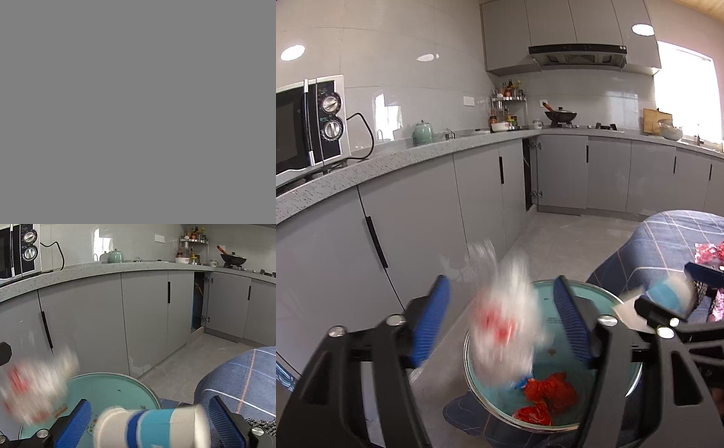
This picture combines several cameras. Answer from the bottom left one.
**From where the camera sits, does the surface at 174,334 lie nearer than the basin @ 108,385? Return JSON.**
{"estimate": false}

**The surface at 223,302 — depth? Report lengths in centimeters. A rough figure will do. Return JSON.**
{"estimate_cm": 158}

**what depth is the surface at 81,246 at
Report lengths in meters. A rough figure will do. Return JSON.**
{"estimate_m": 1.10}

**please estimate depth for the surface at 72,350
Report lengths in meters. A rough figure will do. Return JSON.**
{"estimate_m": 0.66}

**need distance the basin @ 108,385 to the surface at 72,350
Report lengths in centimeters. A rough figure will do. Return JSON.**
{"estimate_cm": 43}

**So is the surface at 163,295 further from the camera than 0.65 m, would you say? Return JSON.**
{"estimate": true}

